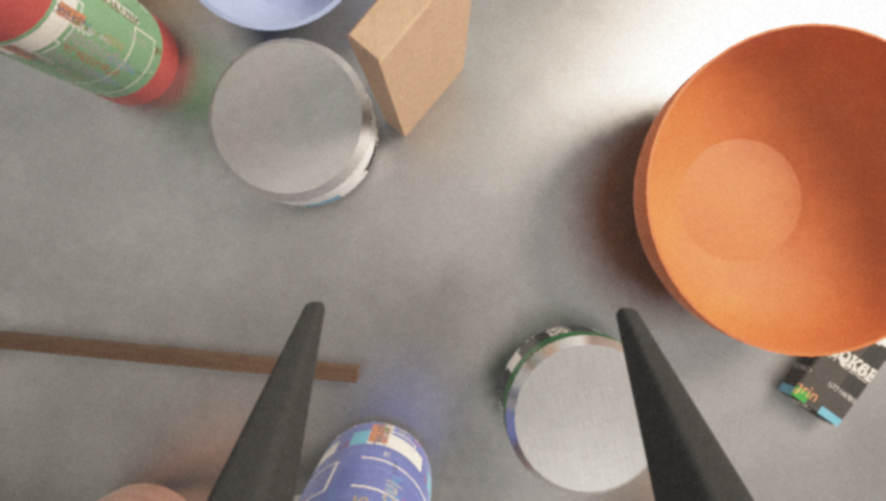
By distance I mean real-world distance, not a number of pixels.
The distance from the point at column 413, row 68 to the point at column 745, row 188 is 20.7 cm.
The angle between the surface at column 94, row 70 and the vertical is 0°.
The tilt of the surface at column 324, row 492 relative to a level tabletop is 90°.
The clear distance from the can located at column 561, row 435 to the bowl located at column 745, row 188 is 3.3 cm.
